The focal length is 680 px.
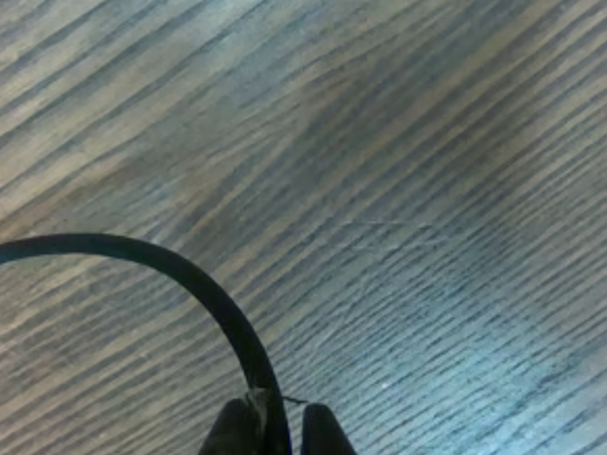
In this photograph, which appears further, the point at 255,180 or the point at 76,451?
the point at 76,451

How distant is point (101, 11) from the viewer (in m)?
0.15

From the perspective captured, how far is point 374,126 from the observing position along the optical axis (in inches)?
6.35

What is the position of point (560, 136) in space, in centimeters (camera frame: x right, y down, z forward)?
(6.1, -2.2, 16.1)

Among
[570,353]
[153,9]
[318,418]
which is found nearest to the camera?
[318,418]

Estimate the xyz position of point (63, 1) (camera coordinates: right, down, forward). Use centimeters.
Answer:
(-5.6, -5.3, 15.5)

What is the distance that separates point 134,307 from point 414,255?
7.3 centimetres

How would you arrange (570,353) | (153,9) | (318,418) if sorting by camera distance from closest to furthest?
(318,418) < (153,9) < (570,353)

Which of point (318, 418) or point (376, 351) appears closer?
point (318, 418)

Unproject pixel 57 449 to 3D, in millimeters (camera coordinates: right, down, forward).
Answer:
(-68, 61, 189)

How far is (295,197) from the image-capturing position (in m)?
0.17

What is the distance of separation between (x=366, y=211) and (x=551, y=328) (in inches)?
2.24

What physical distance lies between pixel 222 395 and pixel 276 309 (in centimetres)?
2.9

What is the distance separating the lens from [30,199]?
16.9cm

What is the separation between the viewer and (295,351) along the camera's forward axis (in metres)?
0.18

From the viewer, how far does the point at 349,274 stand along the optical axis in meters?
0.17

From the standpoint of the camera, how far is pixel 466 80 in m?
0.16

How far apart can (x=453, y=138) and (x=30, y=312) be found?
117 millimetres

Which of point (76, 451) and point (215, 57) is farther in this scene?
point (76, 451)

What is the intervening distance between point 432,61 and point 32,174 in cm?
10.1

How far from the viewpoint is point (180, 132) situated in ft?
0.53

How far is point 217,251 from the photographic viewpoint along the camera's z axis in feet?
0.56

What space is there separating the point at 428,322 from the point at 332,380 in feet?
0.10
